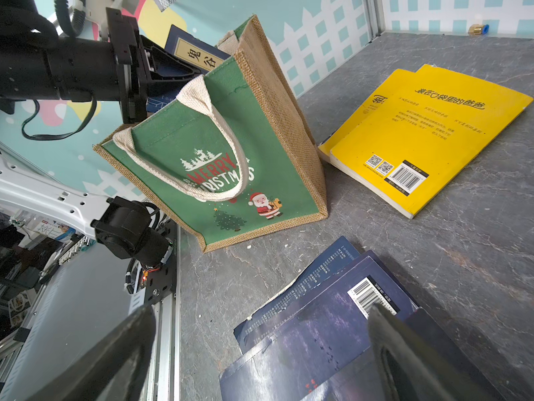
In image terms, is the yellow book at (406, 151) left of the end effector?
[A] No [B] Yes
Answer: A
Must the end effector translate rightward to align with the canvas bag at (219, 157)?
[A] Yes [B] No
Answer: B
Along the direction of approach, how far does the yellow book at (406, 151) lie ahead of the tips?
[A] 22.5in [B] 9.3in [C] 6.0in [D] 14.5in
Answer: B
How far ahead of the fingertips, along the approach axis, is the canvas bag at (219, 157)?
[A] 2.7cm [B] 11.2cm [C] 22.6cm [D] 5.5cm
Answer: C
